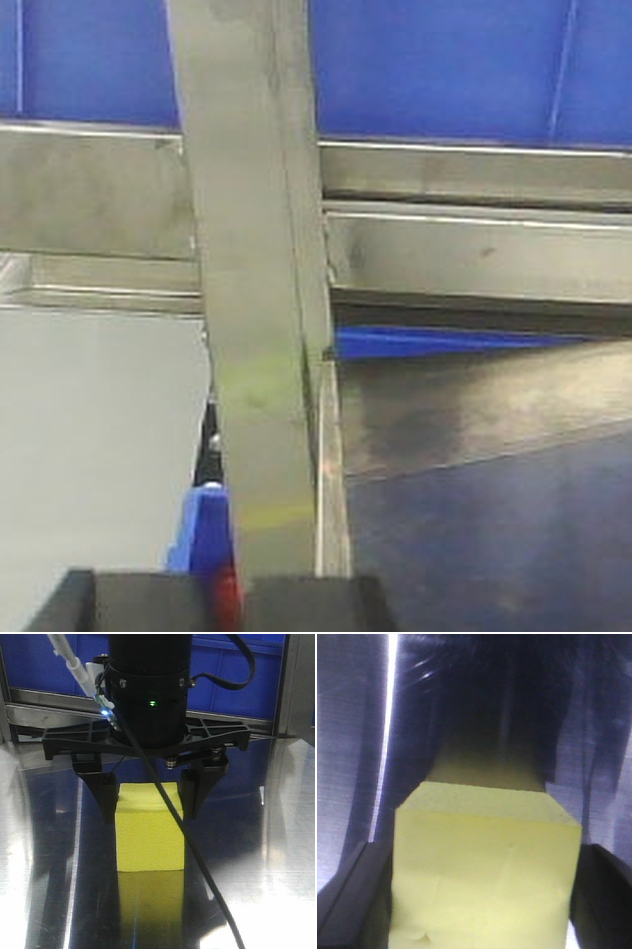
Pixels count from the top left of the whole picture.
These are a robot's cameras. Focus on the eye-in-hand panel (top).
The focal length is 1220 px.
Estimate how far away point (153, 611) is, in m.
0.109
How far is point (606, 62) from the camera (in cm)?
63.7
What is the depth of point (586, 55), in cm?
63.6
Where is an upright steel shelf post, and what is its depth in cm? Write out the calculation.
Pixel: (246, 202)
Edges: (196, 213), (320, 196)
Size in the image = √((320 − 196)² + (213 − 196)²) = 125 px
Physical size ≈ 6.1 cm
Distance from the camera = focal length × physical size ÷ size in the image = 1220 × 6.1 ÷ 125 = 59.5 cm
